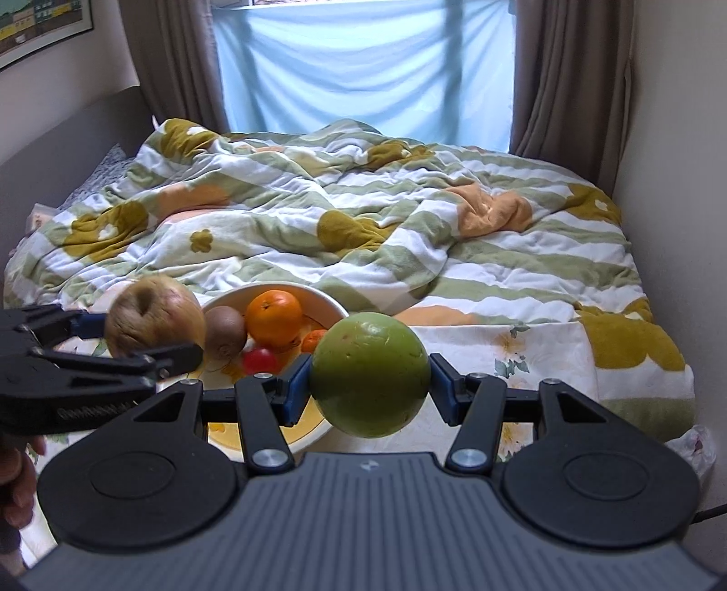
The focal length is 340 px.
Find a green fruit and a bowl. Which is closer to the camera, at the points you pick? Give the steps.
Green fruit: at (369, 372), depth: about 10.8 cm
Bowl: at (321, 310), depth: about 33.4 cm
Compare the depths: 10.8 < 33.4
Closer to the camera: green fruit
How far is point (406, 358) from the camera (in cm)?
11.3
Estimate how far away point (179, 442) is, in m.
0.056
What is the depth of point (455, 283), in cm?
64.8
